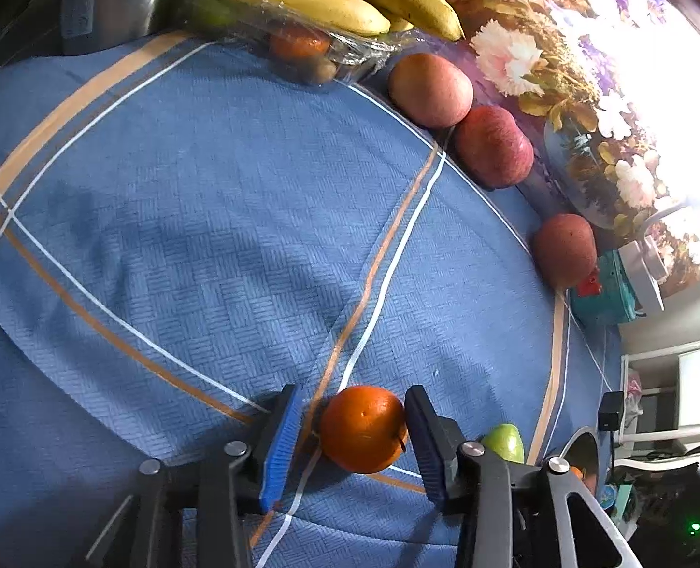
What's the depth to the spot at (x=127, y=454)? (Unit: m) Answer: 0.079 m
I want to know how far the spot at (x=250, y=215) is from the camera. (Unit: m) Answer: 0.133 m
Do you have the orange in sight? Yes or no? Answer: yes
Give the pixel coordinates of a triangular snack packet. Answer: not in this picture
